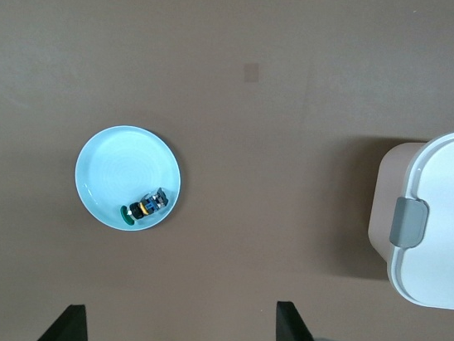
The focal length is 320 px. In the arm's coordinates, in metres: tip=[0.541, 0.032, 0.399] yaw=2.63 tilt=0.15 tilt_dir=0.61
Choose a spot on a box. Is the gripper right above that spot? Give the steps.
Box: pixel (437, 226)
Going straight down, the gripper lands at: (213, 171)
Error right in the image ≈ 0.290 m
Error up in the image ≈ -0.046 m
Image right, in the arm's axes = (cos(yaw), sin(yaw)) = (cos(2.63), sin(2.63)) = (-0.872, 0.490)
Image up, in the arm's axes = (-sin(yaw), cos(yaw)) = (-0.490, -0.872)
Move = error right × image right + error up × image up = 0.290 × (-0.872, 0.490) + (-0.046) × (-0.490, -0.872) = (-0.230, 0.182) m
New position = tip + move = (0.541, 0.032) + (-0.230, 0.182) = (0.311, 0.214) m
Length of the move = √((-0.230)² + 0.182²) = 0.293 m
Lined up (within 0.02 m)? 0.293 ≥ 0.02, so no
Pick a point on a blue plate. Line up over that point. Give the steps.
Blue plate: pixel (123, 172)
Going straight down, the gripper lands at: (213, 171)
Error right in the image ≈ -0.159 m
Error up in the image ≈ 0.001 m
Image right, in the arm's axes = (cos(yaw), sin(yaw)) = (cos(2.63), sin(2.63)) = (-0.872, 0.490)
Image up, in the arm's axes = (-sin(yaw), cos(yaw)) = (-0.490, -0.872)
Move = error right × image right + error up × image up = -0.159 × (-0.872, 0.490) + 0.001 × (-0.490, -0.872) = (0.138, -0.079) m
New position = tip + move = (0.541, 0.032) + (0.138, -0.079) = (0.679, -0.047) m
Length of the move = √(0.138² + (-0.079)²) = 0.159 m
Lined up before moving (within 0.02 m)? 0.159 ≥ 0.02, so no
